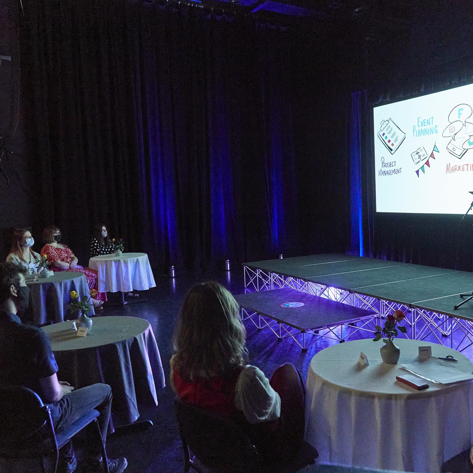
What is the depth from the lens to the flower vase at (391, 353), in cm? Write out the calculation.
Edges: (390, 339), (390, 364)
Physical span across the view: about 12.6 cm
Apparent span = 364 - 339 = 25 px
Focal length: about 460 px
Distance = focal length * physical span / apparent span = 460 * 12.6 / 25 = 231.8 cm
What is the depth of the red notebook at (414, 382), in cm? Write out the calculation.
Edges: (398, 376), (427, 388)
Physical span across the view: about 14.3 cm
Apparent span = sqrt((427 - 398)^2 + (388 - 376)^2) = 31 px
Distance = focal length * physical span / apparent span = 460 * 14.3 / 31 = 212.2 cm
